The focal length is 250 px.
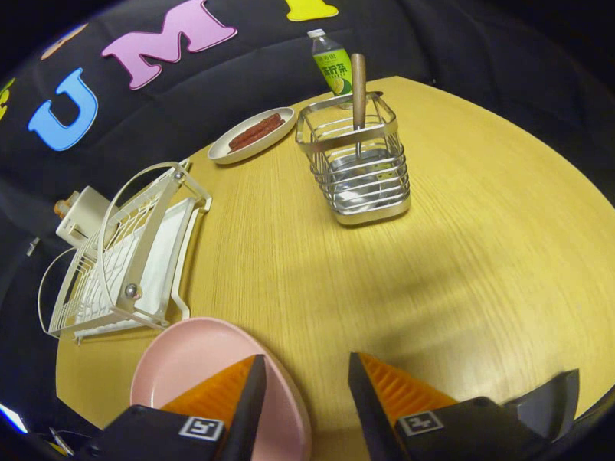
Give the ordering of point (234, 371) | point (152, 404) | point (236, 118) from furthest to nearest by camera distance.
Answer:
point (236, 118) > point (152, 404) > point (234, 371)

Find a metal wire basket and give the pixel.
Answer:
[360,165]

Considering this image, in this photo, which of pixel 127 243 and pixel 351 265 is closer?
pixel 351 265

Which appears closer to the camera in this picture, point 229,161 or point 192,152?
point 229,161

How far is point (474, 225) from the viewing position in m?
0.173

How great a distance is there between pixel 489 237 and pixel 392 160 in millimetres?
103

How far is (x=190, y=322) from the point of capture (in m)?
0.193

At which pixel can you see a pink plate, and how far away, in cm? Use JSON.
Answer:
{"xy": [186, 364], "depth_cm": 18.5}

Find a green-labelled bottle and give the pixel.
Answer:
[332, 63]

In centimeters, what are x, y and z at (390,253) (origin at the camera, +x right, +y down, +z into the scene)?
(6.6, 1.9, 19.2)

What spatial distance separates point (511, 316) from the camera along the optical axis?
114mm

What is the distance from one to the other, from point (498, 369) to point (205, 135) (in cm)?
83.7

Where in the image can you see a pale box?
[80, 212]

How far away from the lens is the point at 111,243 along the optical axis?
0.511 metres

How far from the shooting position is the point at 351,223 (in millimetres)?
221

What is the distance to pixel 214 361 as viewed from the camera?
177 mm

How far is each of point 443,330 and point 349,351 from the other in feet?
0.216

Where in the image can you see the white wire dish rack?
(132, 256)

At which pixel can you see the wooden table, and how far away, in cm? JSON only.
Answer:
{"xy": [461, 279], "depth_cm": 15.0}

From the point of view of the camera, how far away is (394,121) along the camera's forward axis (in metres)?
0.148

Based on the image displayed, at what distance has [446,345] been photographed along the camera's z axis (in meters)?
0.124

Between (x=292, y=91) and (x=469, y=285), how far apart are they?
72.4 centimetres

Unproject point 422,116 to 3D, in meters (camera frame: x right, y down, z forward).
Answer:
(0.175, -0.210, 0.322)
